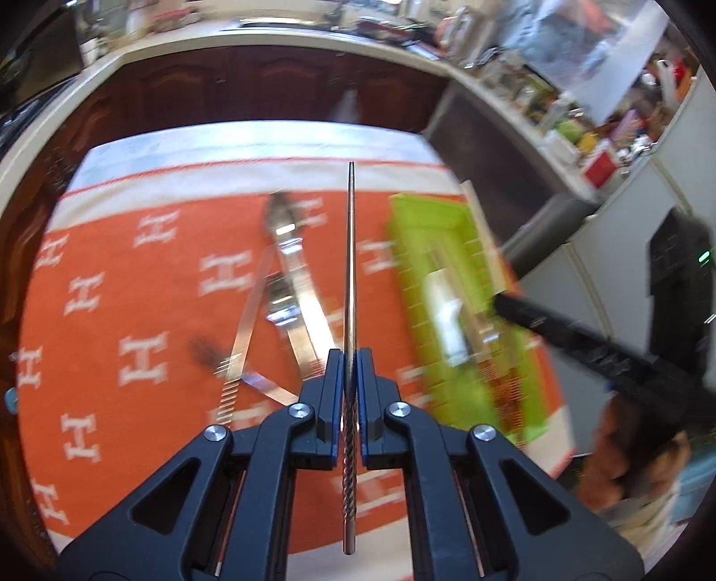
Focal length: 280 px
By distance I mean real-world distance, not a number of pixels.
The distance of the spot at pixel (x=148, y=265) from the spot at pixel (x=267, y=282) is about 13.5cm.
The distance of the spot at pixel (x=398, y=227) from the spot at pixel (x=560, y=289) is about 54.4cm.
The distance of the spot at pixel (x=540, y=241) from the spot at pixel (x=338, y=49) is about 81.6cm.
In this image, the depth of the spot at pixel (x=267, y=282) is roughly 26.2cm.
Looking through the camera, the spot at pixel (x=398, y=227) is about 31.4cm away.
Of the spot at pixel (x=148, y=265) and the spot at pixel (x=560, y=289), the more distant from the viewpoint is the spot at pixel (x=560, y=289).
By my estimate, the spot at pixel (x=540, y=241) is 62.1cm from the camera.
